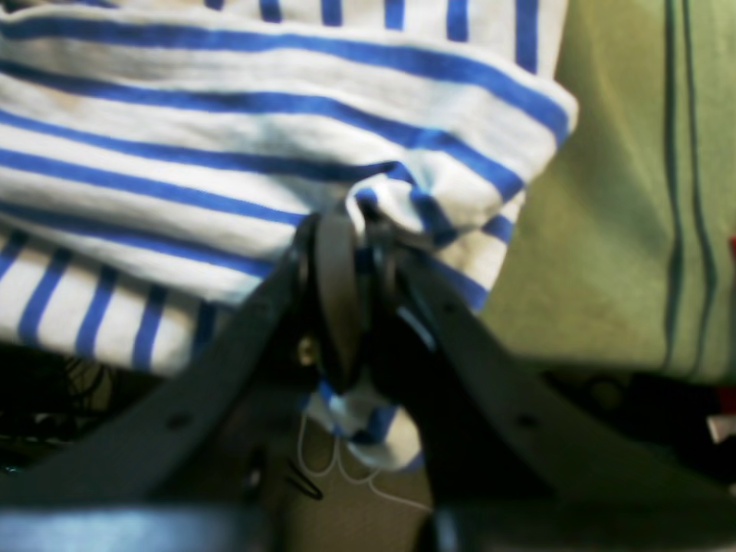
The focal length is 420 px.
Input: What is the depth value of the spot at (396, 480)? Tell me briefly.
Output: Its depth is about 0.771 m.
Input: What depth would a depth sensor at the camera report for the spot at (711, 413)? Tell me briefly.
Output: About 0.149 m from the camera.
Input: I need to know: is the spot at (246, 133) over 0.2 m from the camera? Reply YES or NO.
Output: NO
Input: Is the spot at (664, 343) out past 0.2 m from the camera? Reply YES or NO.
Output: NO
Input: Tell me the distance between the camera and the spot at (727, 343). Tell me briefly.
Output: The spot at (727, 343) sits about 0.127 m away.
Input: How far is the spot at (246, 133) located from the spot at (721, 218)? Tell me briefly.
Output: The distance is about 0.150 m.
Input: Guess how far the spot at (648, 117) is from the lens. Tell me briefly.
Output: 0.144 m, roughly.
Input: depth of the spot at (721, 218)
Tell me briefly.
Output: The camera is 0.135 m from the spot at (721, 218).
